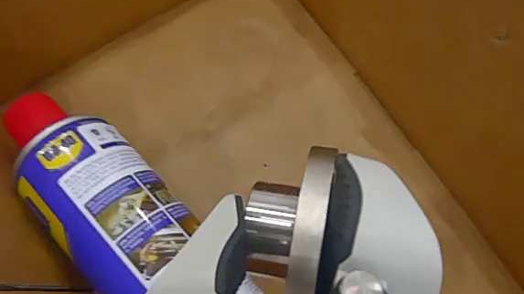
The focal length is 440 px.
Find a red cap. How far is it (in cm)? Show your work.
Pixel: (32, 110)
Edge pixels: (7, 131), (54, 99)
Apparent size = √((54 − 7)² + (131 − 99)²) = 57 px
Real size ≈ 3.2 cm
Distance = focal length × real size / apparent size = 440 × 3.2 / 57 = 24.7 cm
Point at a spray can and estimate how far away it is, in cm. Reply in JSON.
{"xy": [84, 183], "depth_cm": 21.2}
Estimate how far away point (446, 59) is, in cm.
20.6
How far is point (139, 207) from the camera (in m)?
0.212
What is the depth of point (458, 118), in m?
0.223
